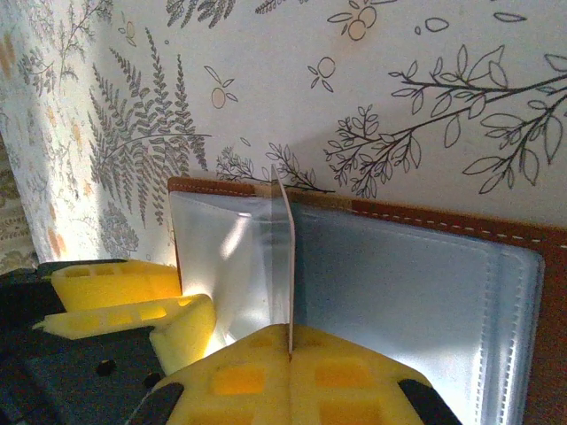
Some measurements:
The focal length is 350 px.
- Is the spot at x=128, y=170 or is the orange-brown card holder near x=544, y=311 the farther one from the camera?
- The spot at x=128, y=170.
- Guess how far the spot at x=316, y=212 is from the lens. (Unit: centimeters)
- 11.1 centimeters.
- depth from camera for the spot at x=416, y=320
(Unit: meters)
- 0.092 meters.
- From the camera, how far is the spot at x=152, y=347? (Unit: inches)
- 4.7 inches.
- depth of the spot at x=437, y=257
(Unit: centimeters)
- 8.4 centimeters.
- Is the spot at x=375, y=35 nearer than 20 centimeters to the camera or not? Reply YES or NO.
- YES.
